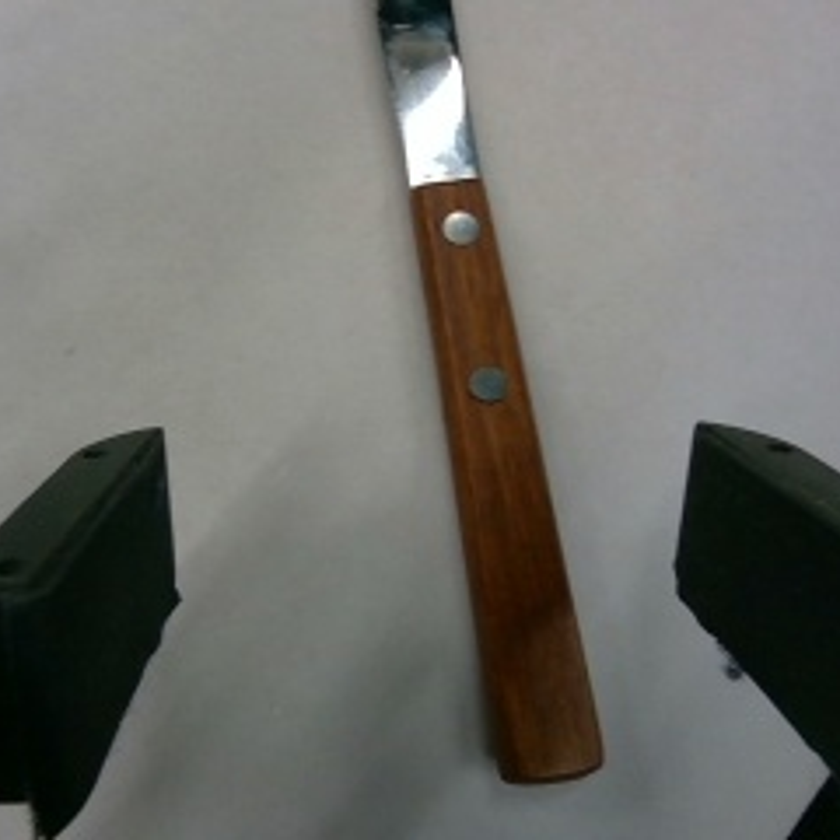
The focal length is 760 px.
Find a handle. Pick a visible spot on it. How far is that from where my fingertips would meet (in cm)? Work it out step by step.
Where the fingertips would meet: pixel (431, 471), depth: about 11.4 cm
Handle: pixel (502, 526), depth: about 11.8 cm
Forward = object depth - fingertip depth = 11.8 - 11.4 = 0.4 cm
Right of the fingertips: about 1.1 cm
Down from the fingertips: about 0.9 cm
Total distance = sqrt(forward^2 + right^2 + down^2) = sqrt(0.4^2 + 1.1^2 + 0.9^2) = 1.5 cm
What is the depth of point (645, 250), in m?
0.140
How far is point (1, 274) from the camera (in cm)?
13.3
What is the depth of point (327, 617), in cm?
12.6
